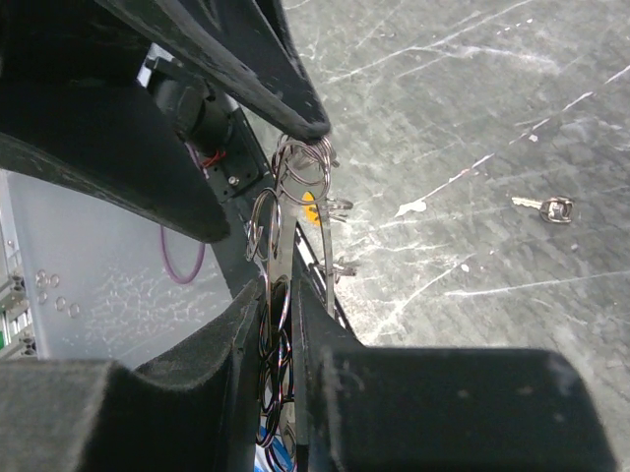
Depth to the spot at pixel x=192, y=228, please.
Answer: 6 inches.
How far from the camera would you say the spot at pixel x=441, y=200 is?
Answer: About 18 inches from the camera.
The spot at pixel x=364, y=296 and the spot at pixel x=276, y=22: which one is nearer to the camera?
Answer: It's the spot at pixel x=276, y=22.
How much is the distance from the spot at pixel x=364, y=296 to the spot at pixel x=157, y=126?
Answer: 14 inches or so.
